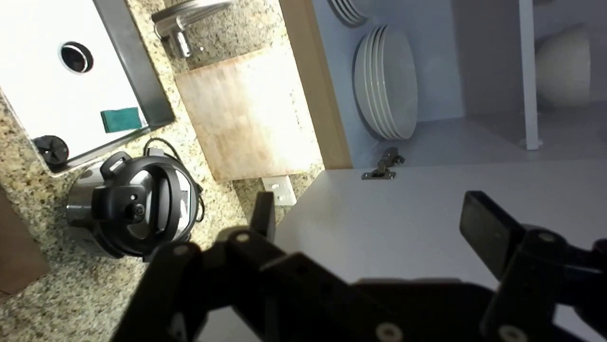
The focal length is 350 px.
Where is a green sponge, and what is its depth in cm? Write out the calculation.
Position in the image: (121, 120)
Opposite edges: (102, 122), (138, 116)
Span in the image = sqrt((138 - 102)^2 + (122 - 116)^2) = 36 px
Actual span: about 10.9 cm
Depth = focal length * actual span / span in the image = 350 * 10.9 / 36 = 106.0 cm
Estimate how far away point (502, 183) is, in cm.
50.9
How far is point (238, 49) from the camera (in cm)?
101.5
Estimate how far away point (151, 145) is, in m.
1.028
